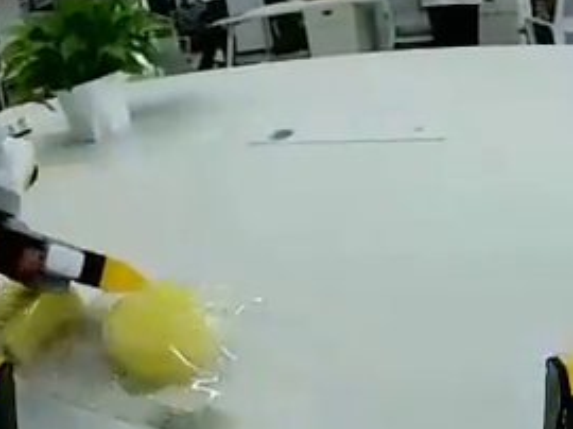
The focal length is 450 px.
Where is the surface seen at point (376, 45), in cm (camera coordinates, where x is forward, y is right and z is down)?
(333.0, 72.5, -133.3)

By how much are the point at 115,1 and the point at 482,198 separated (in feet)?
2.555

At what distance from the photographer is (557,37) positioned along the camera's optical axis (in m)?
2.069

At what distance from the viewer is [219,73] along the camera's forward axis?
4.034 ft

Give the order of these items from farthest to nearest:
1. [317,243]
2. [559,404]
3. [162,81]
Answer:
[162,81] → [317,243] → [559,404]

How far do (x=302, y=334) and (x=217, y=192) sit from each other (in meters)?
0.281

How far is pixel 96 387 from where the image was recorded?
0.301 m

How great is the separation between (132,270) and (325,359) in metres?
0.170

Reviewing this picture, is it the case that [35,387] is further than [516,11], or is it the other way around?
[516,11]

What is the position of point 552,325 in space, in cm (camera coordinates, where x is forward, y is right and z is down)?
(26.9, 18.6, 8.3)

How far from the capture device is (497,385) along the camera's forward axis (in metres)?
0.243

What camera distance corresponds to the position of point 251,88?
1.000m

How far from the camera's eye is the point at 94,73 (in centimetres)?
80.8

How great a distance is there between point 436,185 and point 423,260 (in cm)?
13.3

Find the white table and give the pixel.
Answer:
(493, 283)

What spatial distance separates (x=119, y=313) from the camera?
310mm

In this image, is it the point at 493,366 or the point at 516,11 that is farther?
the point at 516,11

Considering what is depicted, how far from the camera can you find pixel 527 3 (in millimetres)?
2751
